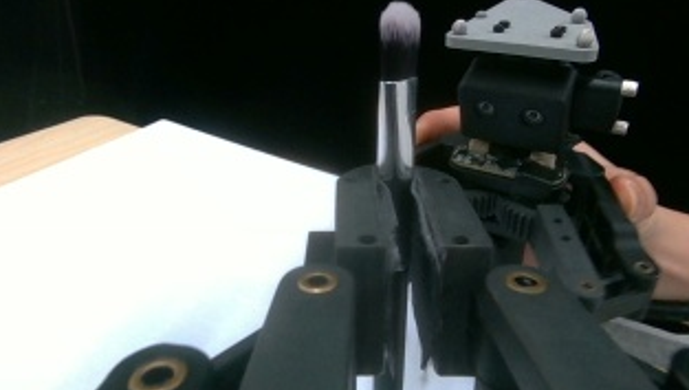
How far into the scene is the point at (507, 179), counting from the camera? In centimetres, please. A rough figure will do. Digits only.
20

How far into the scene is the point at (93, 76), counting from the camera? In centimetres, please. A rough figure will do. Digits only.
140

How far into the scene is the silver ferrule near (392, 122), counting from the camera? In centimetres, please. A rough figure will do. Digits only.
10

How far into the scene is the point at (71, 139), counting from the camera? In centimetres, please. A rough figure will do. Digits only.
54

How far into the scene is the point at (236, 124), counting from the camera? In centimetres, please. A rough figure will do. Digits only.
138

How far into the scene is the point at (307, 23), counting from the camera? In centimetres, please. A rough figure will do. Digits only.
118

